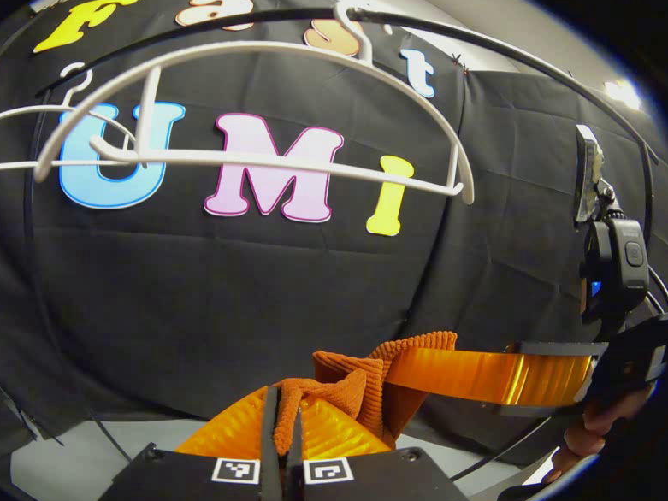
Between the spot at pixel x=360, y=309 and the spot at pixel x=328, y=97, the greater distance from the camera belongs to the spot at pixel x=360, y=309.
Depth-wise, of the spot at pixel x=256, y=84 and the spot at pixel x=347, y=127, the nearer is the spot at pixel x=256, y=84.
Of the spot at pixel x=251, y=59 and the spot at pixel x=200, y=443, nearest the camera position is the spot at pixel x=200, y=443.
The distance between the lens and the spot at pixel x=200, y=219 is 59 cm.
The distance of the spot at pixel x=251, y=59 from the spot at pixel x=200, y=443 is about 87 cm.
